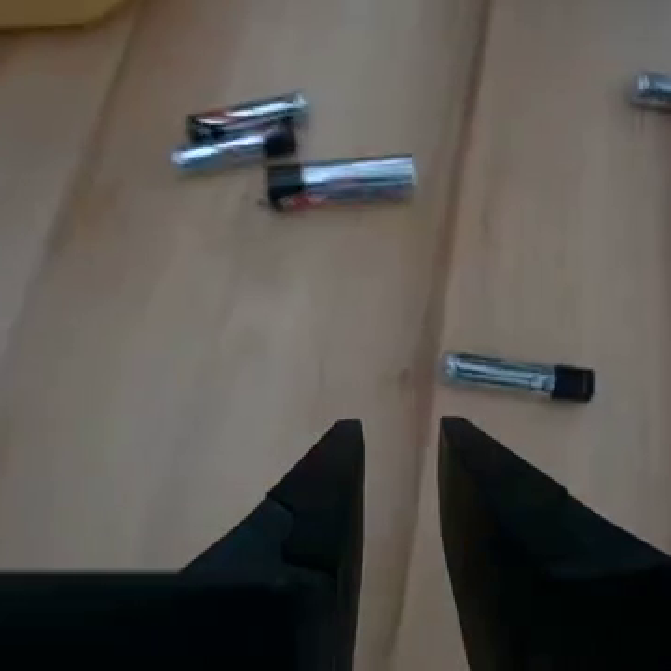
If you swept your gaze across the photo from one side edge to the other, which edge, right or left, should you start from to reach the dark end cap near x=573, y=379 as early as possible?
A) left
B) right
B

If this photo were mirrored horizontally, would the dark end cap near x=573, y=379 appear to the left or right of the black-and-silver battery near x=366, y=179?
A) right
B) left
B

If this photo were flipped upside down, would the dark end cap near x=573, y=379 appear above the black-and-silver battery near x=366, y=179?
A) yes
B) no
A

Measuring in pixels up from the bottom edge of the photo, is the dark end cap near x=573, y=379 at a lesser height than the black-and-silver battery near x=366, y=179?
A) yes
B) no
A

